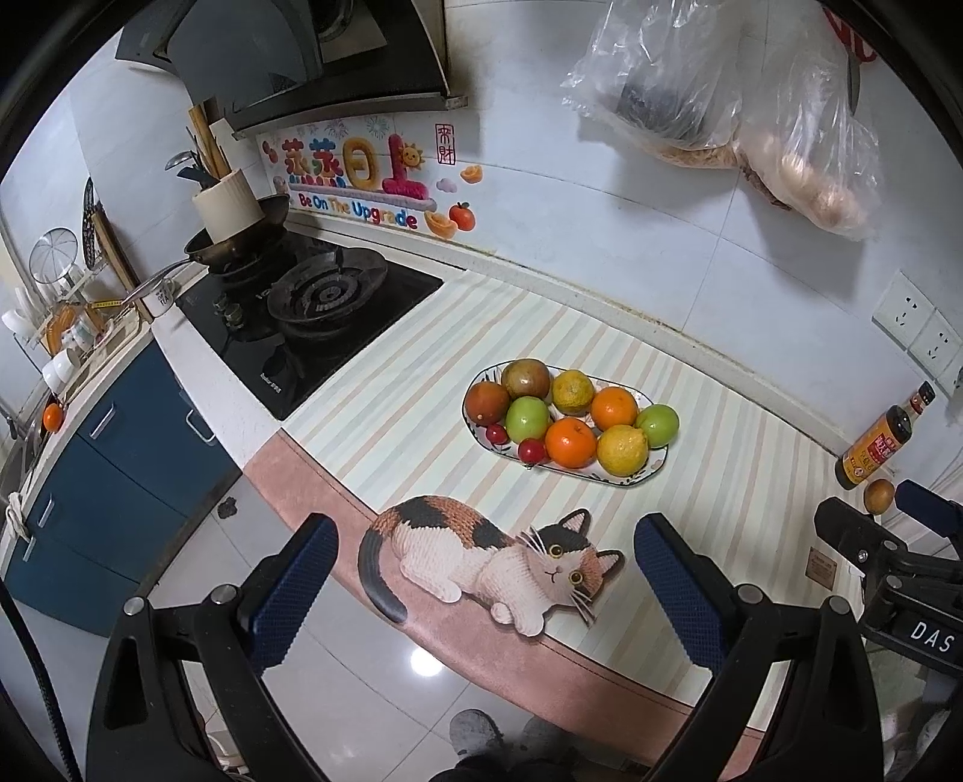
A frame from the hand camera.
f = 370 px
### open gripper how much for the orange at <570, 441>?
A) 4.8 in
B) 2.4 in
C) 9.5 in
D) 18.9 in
B

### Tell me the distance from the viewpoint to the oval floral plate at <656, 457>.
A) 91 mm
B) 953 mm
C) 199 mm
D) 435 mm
D

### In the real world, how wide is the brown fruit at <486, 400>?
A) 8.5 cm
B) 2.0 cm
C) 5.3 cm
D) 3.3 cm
C

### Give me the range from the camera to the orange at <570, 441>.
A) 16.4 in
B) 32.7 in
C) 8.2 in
A

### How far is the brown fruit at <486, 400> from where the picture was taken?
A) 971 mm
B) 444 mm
B

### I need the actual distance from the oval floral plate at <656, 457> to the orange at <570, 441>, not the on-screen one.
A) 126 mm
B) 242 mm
A

